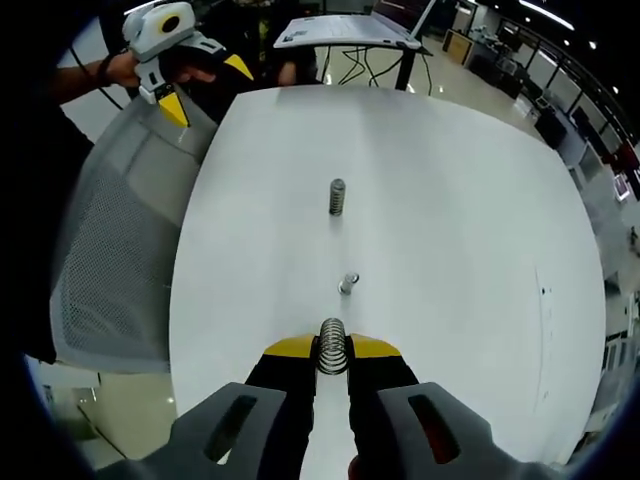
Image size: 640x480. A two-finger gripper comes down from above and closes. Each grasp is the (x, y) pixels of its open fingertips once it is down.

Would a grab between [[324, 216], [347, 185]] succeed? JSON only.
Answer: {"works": true}

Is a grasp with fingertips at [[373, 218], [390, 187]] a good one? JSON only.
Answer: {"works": false, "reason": "misses"}

